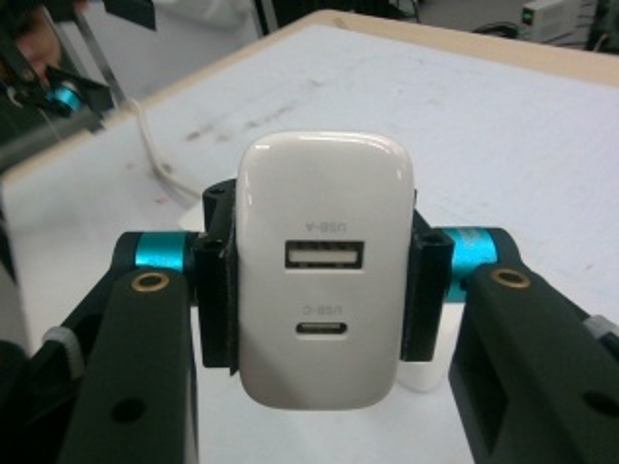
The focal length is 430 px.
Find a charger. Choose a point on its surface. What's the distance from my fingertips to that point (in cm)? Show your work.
Where the fingertips would meet: pixel (304, 260), depth ≈ 11.2 cm
Charger: pixel (317, 197), depth ≈ 8.6 cm
Forward = object depth − fingertip depth = 8.6 − 11.2 = -2.6 cm
Right of the fingertips ≈ 0.1 cm
Down from the fingertips ≈ -1.4 cm
Total distance = √(forward² + right² + down²) = √((-2.6)² + 0.1² + (-1.4)²) = 3.0 cm
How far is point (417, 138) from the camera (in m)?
0.378
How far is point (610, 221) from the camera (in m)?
0.265
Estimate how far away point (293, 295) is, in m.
0.090
